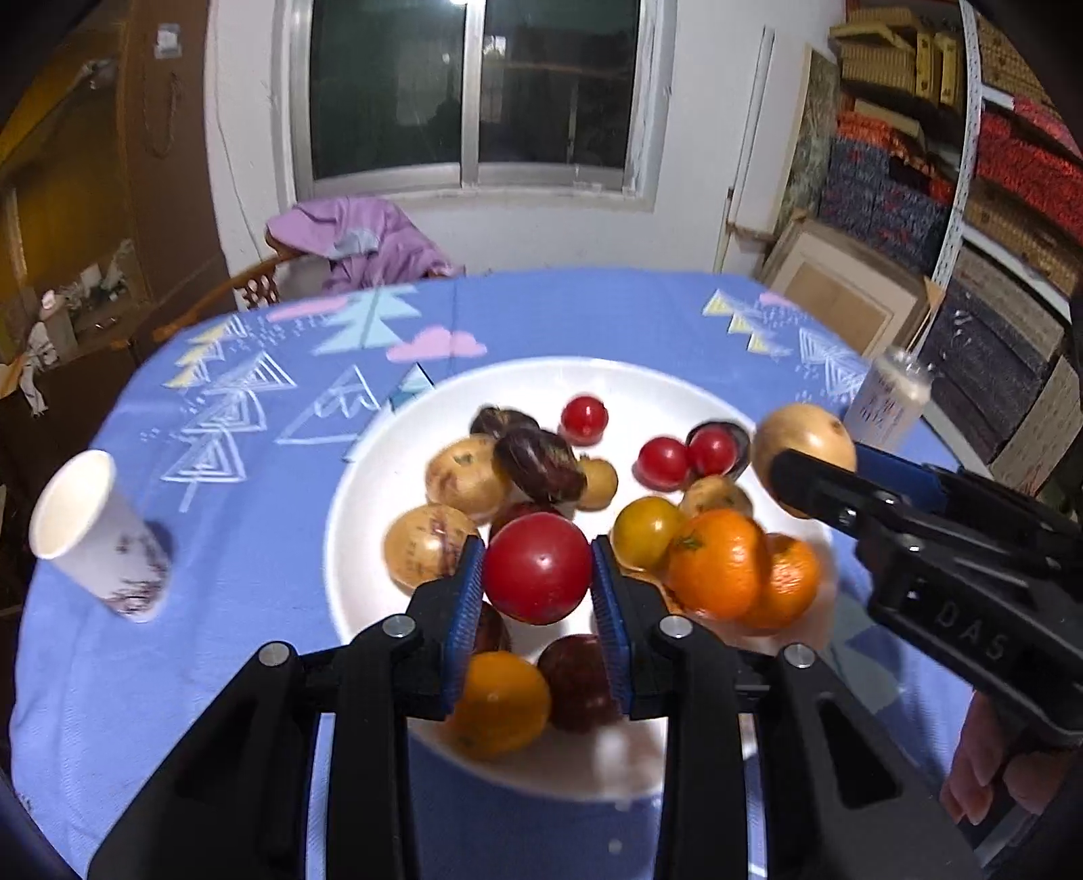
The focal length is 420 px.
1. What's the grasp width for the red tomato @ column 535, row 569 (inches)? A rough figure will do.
1 in
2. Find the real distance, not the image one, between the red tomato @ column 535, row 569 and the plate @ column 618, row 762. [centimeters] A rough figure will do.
10 cm
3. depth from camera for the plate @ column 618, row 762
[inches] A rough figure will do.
5 in
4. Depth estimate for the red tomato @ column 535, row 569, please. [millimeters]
103 mm
